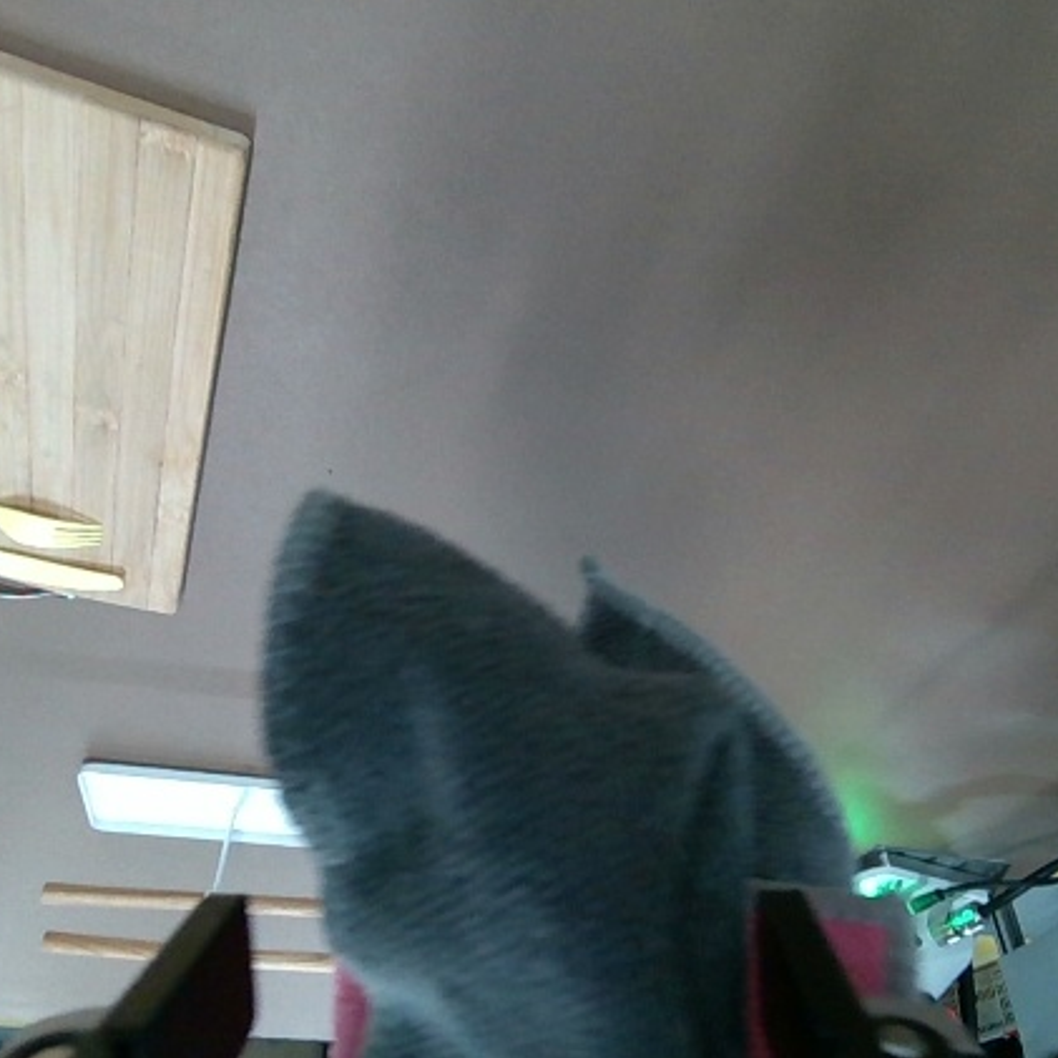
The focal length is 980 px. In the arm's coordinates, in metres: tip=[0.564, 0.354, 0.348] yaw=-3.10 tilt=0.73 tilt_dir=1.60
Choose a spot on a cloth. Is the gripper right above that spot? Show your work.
Cloth: at (541, 805)
Where the gripper would land: (540, 64)
Offset right in the image ≈ 0.006 m
Offset up in the image ≈ 0.031 m, after correcting for the viewing angle (in raw pixels, the point is below the landing spot)
Image right, in the arm's axes = (cos(yaw), sin(yaw)) = (cos(-3.10), sin(-3.10)) = (-0.999, -0.042)
Image up, in the arm's axes = (-sin(yaw), cos(yaw)) = (0.042, -0.999)
Move = offset right * image right + offset up * image up = 0.006 * (-0.999, -0.042) + 0.031 * (0.042, -0.999) = (-0.005, -0.031) m
Target = tip + move = (0.564, 0.354) + (-0.005, -0.031) = (0.559, 0.323) m
Length of the move = sqrt((-0.005)^2 + (-0.031)^2) = 0.031 m
Lined up (within 0.02 m)? 0.031 >= 0.02, so no
